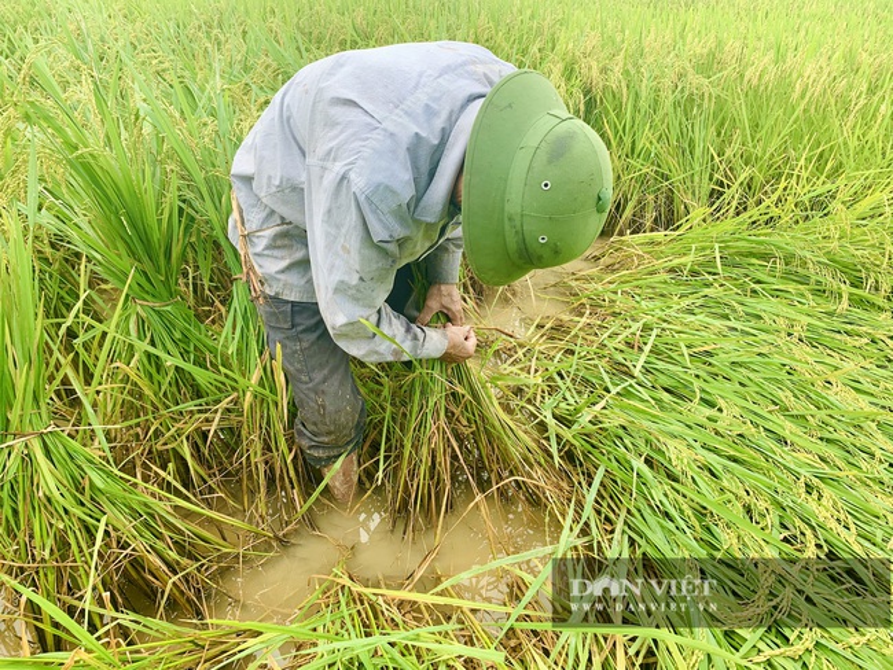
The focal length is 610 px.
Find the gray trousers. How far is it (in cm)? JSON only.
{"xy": [322, 374], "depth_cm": 123.4}
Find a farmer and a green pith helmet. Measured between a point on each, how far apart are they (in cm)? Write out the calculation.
Farmer: at (399, 212), depth ≈ 94.2 cm
Green pith helmet: at (530, 183), depth ≈ 87.6 cm
Gap in the image plane ≈ 19.8 cm
Depth gap = 94.2 − 87.6 = 6.6 cm
Total distance = √(gap in the image plane² + depth gap²) = √(19.8² + 6.6²) = 20.9 cm
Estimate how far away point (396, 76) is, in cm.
94.9
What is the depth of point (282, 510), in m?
1.356
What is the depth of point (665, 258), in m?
1.848
